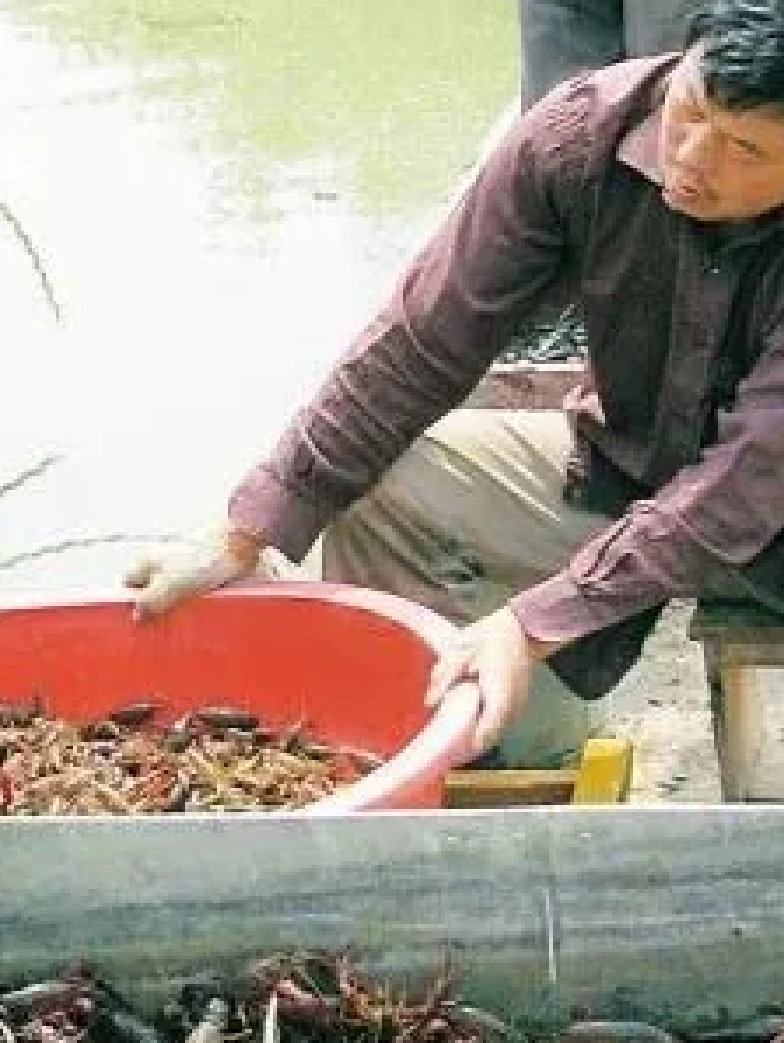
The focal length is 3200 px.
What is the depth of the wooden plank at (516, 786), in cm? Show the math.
Endpoints: (443, 789), (574, 789)
Actual span ≈ 16.0 cm
Span in pixels = 574 - 443 = 131 px
Depth = focal length × actual span / span in pixels = 3200 × 16.0 / 131 = 390.8 cm
